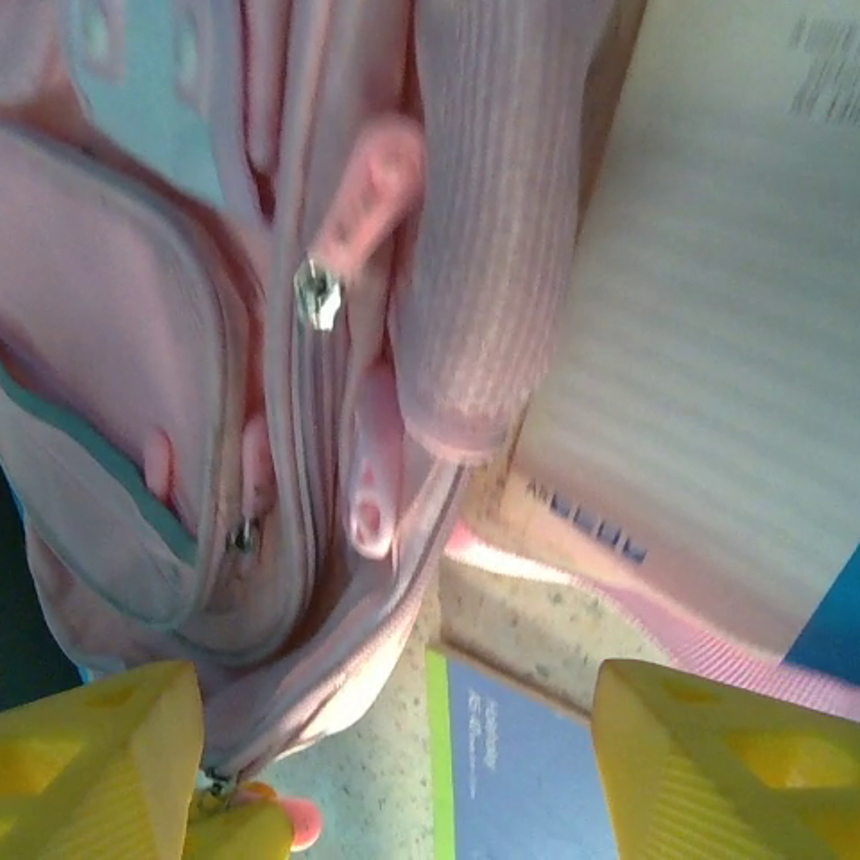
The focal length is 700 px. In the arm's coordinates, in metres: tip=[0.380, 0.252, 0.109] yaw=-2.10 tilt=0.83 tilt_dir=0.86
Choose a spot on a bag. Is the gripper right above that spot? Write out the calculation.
Bag: pixel (162, 384)
Where the gripper would land: (706, 499)
Offset right in the image ≈ -0.151 m
Offset up in the image ≈ 0.008 m
Image right, in the arm's axes = (cos(yaw), sin(yaw)) = (cos(-2.10), sin(-2.10)) = (-0.505, -0.863)
Image up, in the arm's axes = (-sin(yaw), cos(yaw)) = (0.863, -0.505)
Move = offset right × image right + offset up × image up = -0.151 × (-0.505, -0.863) + 0.008 × (0.863, -0.505) = (0.083, 0.126) m
New position = tip + move = (0.380, 0.252) + (0.083, 0.126) = (0.463, 0.378) m
Distance to move = √(0.083² + 0.126²) = 0.151 m
Lined up (within 0.02 m)? 0.151 ≥ 0.02, so no
